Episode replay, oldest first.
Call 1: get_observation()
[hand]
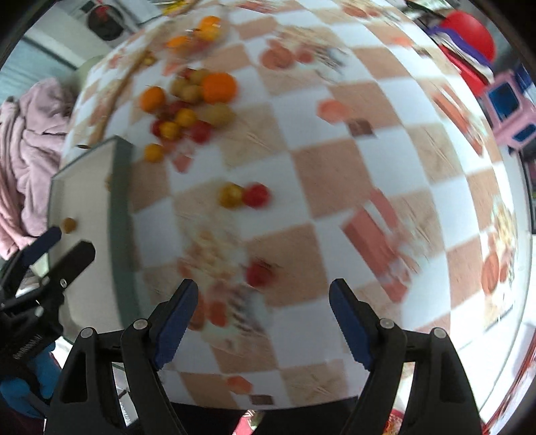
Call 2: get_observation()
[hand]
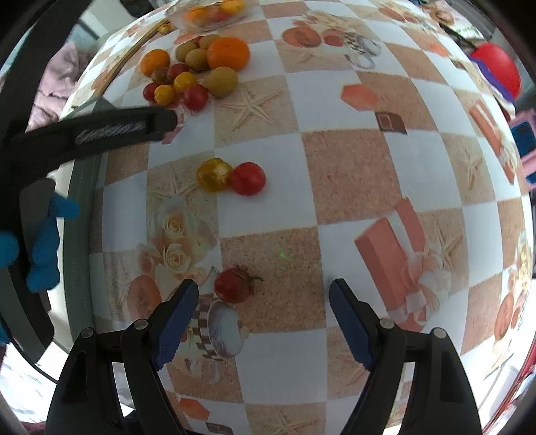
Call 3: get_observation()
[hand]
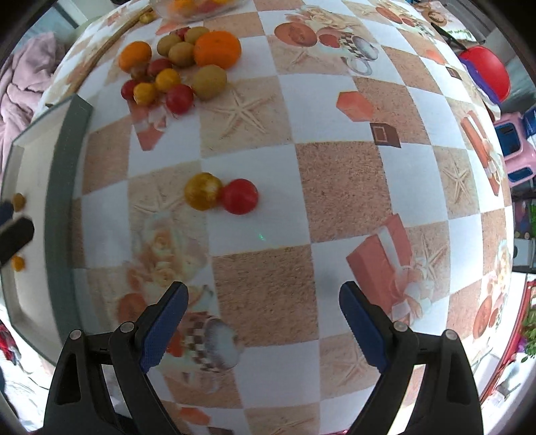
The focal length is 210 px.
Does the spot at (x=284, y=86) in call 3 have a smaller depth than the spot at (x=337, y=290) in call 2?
nope

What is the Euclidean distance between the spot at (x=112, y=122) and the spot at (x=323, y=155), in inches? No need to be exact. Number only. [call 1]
13

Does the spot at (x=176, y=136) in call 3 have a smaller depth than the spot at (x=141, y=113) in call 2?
nope

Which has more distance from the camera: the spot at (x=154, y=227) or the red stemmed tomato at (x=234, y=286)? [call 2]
spot at (x=154, y=227)

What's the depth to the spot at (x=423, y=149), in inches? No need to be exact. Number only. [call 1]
6

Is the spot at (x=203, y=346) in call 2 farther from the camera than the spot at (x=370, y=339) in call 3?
yep

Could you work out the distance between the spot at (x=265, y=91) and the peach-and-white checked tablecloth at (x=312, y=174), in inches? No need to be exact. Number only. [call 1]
4

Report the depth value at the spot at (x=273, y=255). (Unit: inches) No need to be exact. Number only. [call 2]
5

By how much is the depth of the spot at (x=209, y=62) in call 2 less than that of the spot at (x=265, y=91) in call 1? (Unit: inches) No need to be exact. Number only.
2

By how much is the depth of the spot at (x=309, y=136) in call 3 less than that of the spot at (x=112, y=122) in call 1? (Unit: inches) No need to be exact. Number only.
4

